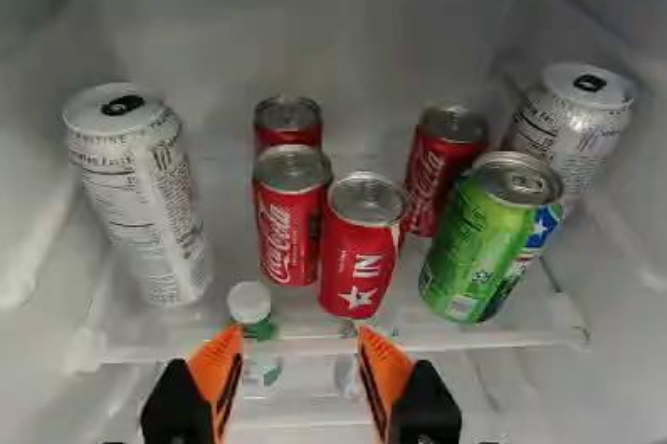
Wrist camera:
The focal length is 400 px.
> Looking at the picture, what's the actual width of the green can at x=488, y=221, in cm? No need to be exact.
I'd put it at 5 cm.
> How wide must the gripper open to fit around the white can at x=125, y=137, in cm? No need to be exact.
Just about 6 cm.
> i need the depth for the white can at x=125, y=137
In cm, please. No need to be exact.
21 cm or so.
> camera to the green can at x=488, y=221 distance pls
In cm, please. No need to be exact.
Estimated at 24 cm.
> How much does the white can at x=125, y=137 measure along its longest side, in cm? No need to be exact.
I'd guess 15 cm.
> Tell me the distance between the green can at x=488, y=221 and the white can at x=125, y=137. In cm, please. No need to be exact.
21 cm or so.
